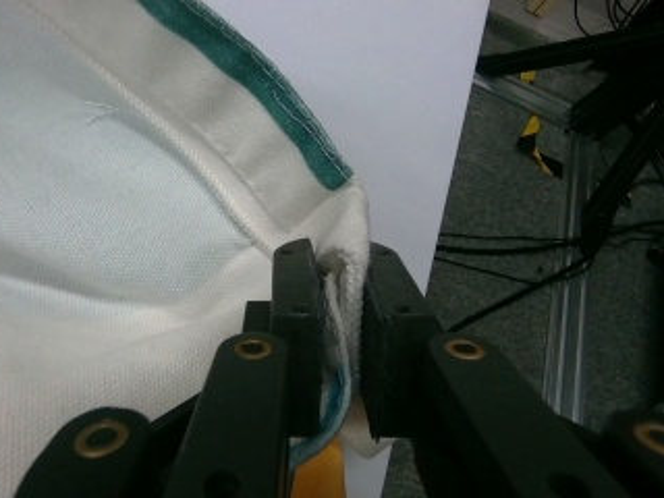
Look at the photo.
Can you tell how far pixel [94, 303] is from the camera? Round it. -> 5 inches from the camera.
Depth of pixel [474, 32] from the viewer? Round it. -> Pixel [474, 32] sits about 10 inches away.
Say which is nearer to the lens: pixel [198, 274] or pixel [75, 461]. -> Pixel [75, 461] is nearer the lens.
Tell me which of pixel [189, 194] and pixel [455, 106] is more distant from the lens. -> Probably pixel [455, 106].
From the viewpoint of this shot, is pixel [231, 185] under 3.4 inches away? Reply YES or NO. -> NO
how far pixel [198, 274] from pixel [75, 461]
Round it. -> Just about 4 inches.
